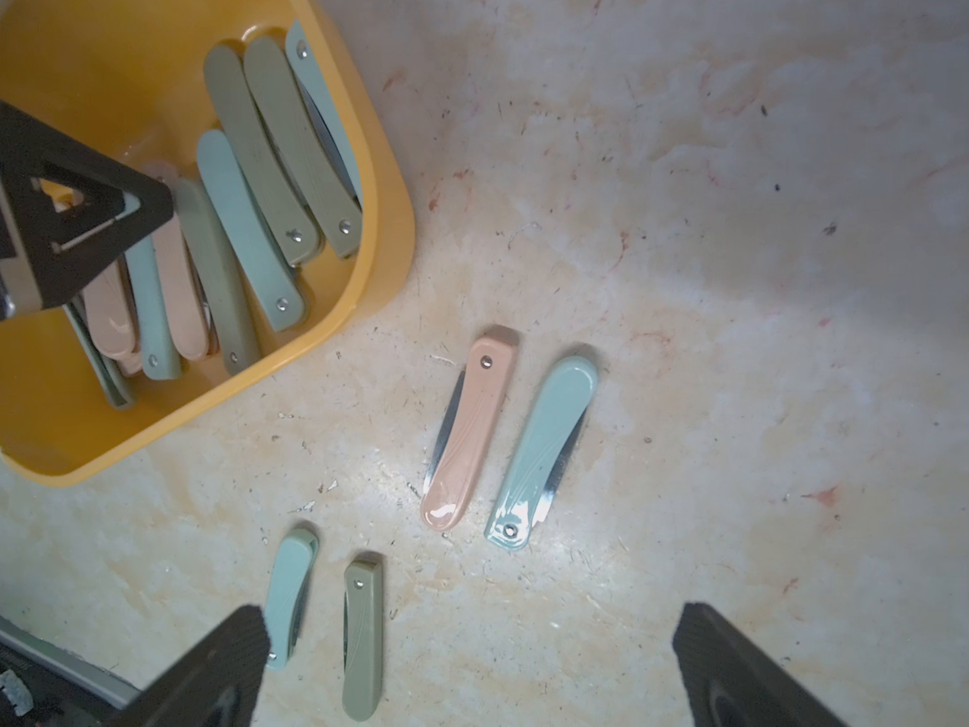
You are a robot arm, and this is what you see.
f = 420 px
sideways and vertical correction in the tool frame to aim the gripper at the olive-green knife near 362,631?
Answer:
left 2.7 inches; down 5.9 inches
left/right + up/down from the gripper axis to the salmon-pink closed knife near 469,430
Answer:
left 0.2 inches; down 1.2 inches
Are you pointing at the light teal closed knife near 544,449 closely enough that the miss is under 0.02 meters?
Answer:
no
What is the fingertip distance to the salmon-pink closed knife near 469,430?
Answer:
roughly 4.5 inches
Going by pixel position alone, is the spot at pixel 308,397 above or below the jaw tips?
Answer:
above
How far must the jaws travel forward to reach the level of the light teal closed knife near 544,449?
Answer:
roughly 4.0 inches
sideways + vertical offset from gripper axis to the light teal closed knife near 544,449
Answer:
right 1.2 inches; down 1.3 inches
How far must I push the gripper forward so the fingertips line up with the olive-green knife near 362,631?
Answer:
roughly 3.7 inches
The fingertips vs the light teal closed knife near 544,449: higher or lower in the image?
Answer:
lower
